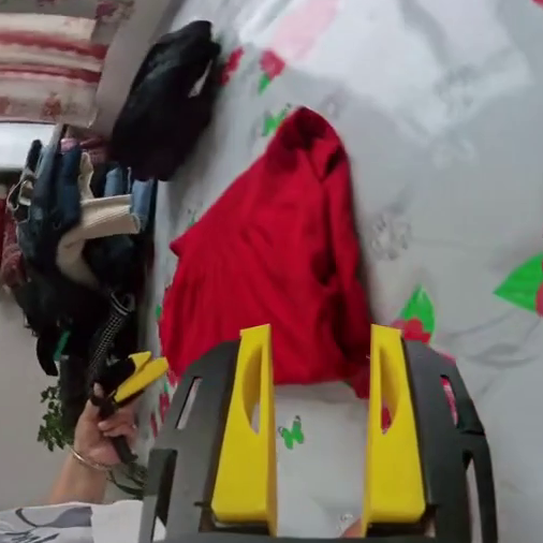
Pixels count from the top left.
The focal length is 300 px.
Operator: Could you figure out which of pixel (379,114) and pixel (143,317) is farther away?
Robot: Pixel (143,317).
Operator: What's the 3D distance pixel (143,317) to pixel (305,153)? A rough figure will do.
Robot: Approximately 684 mm.
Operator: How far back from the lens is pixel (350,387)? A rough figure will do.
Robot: Approximately 201 mm.
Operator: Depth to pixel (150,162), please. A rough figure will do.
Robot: Approximately 543 mm.
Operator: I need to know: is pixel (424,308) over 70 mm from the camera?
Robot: Yes.
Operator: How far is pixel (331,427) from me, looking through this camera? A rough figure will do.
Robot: Approximately 210 mm.
